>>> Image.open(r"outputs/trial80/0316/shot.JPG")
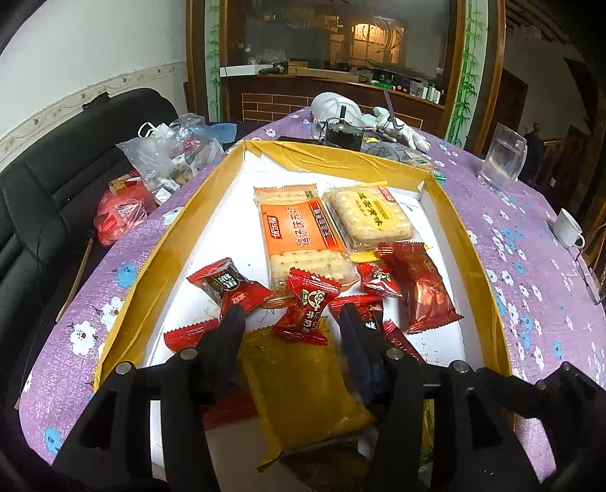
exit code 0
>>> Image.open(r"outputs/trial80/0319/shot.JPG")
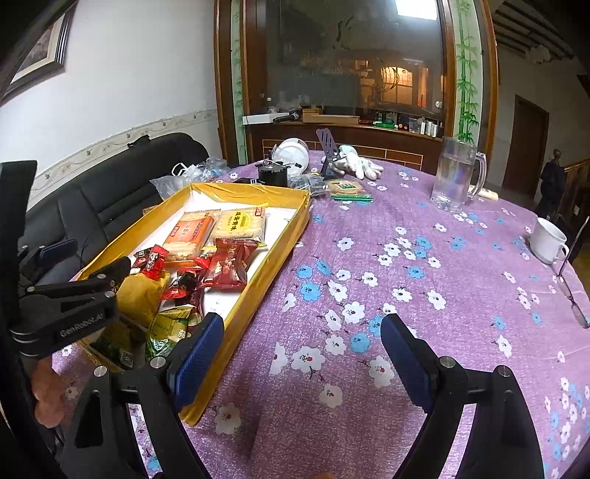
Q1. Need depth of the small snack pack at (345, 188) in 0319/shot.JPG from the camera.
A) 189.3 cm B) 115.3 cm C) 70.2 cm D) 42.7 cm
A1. D

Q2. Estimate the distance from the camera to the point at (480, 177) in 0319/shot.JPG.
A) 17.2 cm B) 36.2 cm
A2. B

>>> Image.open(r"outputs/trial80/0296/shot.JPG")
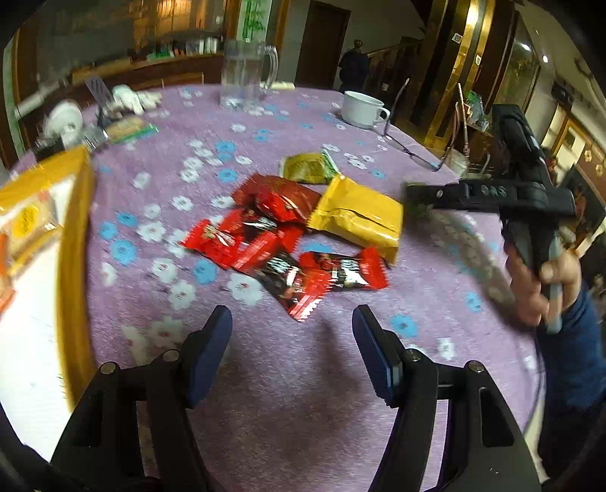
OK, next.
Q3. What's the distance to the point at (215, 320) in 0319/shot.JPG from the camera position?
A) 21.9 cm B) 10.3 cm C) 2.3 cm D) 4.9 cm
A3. B

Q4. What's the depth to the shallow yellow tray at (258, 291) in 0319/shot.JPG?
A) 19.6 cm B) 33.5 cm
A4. A

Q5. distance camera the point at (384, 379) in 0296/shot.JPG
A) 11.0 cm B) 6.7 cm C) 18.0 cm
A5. B

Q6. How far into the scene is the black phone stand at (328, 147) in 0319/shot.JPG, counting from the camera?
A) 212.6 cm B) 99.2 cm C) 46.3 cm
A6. C

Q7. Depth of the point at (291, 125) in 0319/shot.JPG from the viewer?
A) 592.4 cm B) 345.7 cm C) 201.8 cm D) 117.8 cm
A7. D

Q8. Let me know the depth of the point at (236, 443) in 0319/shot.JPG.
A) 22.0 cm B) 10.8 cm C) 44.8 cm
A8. B

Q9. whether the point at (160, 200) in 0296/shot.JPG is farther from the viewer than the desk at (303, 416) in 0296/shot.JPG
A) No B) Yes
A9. B

